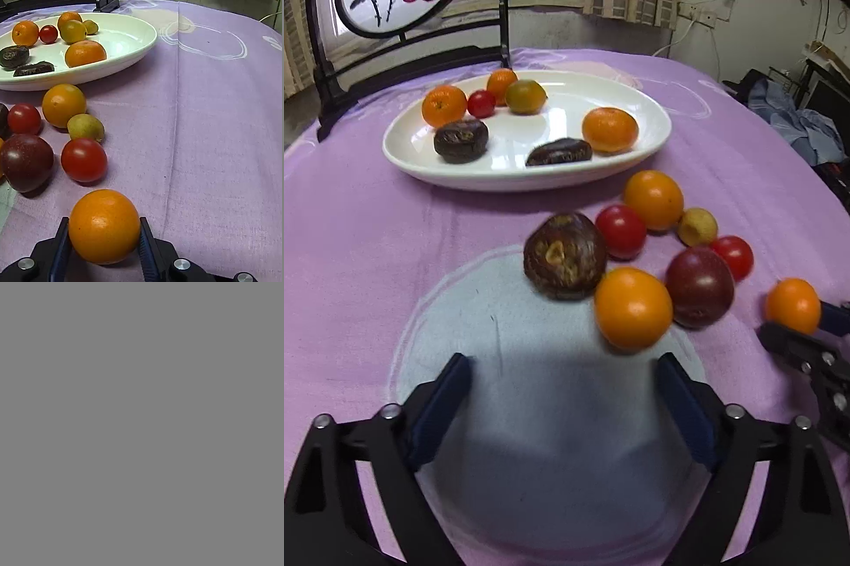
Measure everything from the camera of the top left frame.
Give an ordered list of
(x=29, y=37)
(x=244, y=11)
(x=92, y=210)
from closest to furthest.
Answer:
(x=92, y=210), (x=29, y=37), (x=244, y=11)

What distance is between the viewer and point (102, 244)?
0.09 m

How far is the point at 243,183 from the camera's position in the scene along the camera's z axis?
0.477 feet

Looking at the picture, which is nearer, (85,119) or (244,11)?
(85,119)

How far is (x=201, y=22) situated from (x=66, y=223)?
43.5 centimetres

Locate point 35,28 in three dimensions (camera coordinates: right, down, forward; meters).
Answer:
(-0.153, -0.182, 0.275)

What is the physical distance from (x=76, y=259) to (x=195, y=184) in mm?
92

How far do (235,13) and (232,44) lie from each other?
800mm

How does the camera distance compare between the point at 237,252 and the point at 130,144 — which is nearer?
the point at 237,252

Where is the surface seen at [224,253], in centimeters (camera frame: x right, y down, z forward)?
(5.3, 6.5, 11.1)

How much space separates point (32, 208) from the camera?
0.12m

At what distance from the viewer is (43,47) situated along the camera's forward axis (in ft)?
0.95

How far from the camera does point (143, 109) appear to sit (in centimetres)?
19.7

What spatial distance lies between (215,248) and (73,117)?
0.13 m

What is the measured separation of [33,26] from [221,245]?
0.36 meters

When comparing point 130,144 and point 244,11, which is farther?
point 244,11

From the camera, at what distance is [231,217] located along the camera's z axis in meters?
0.13

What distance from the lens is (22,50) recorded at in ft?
0.78

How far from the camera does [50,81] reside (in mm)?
177

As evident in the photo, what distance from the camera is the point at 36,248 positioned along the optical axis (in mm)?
78

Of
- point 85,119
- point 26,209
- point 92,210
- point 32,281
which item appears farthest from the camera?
point 85,119

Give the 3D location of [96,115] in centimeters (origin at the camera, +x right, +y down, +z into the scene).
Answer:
(-3.9, -2.3, 18.9)

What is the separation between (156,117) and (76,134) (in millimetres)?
75
